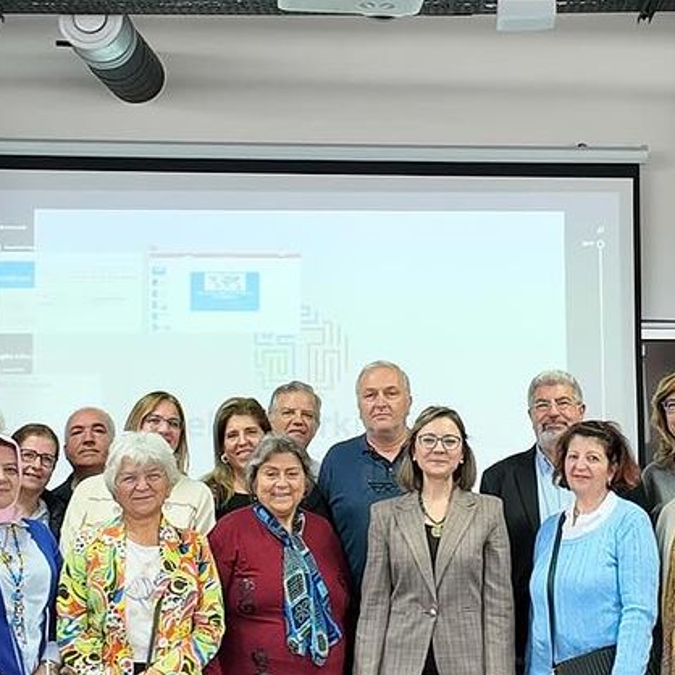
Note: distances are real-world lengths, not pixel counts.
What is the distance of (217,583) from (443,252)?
120 inches

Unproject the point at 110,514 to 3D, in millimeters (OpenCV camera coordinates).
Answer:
(-654, 510, 3791)

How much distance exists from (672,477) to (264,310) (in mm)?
2246

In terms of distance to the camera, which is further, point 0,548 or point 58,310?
point 58,310

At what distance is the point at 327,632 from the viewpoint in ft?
11.7

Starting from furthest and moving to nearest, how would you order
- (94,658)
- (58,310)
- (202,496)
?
(58,310)
(202,496)
(94,658)

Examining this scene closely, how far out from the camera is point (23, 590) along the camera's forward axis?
3364mm

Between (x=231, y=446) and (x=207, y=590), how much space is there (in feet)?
2.40

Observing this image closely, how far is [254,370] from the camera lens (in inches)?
239

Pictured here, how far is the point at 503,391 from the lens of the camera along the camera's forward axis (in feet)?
20.2

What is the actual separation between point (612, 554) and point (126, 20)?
3.10 meters

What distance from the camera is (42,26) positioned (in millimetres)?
6245

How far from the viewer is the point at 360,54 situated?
6266 mm

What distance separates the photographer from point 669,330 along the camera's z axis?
6.28 meters

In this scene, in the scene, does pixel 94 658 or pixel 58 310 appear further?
pixel 58 310

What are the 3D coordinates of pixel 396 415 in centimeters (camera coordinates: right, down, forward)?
(18, 23, 398)

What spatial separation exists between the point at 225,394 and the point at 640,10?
2.44 metres

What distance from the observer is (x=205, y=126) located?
6.21 m

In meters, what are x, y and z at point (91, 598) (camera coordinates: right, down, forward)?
(-0.62, 0.66, 3.32)

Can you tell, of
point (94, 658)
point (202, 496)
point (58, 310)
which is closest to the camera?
point (94, 658)

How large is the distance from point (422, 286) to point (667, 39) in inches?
65.9

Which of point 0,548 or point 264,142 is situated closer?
point 0,548

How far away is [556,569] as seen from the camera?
12.0 feet
